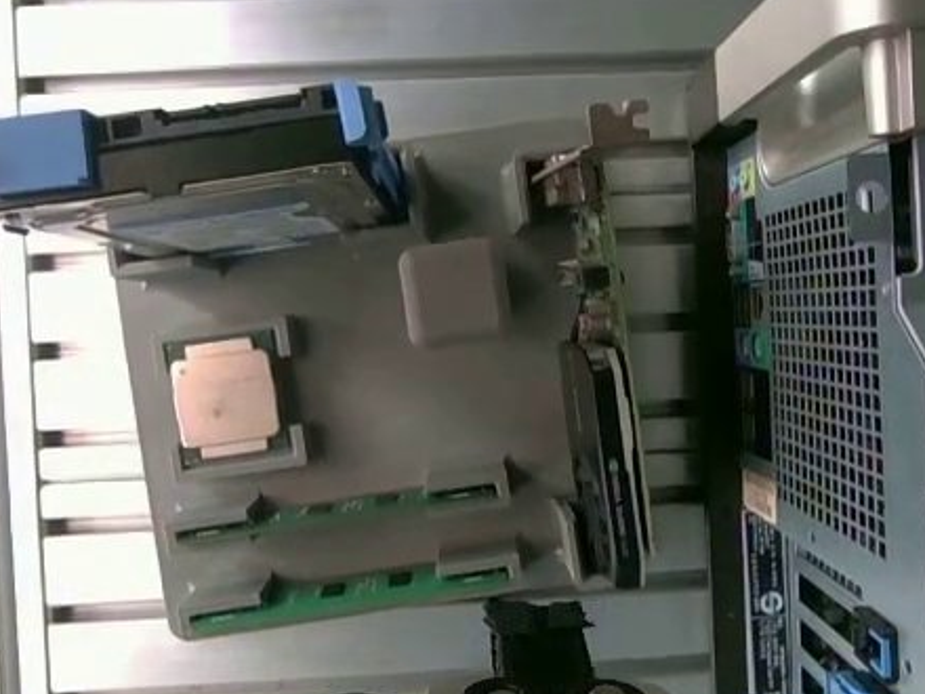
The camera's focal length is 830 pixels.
[request] How wide should I open the fingers to get around the square silver processor near <225, 396>?
[reply] From the image, the width of the square silver processor near <225, 396> is estimated at 0.042 meters.
[request] Give me the range from the camera to the square silver processor near <225, 396>.
[reply] The photo places the square silver processor near <225, 396> at a depth of 0.353 meters.
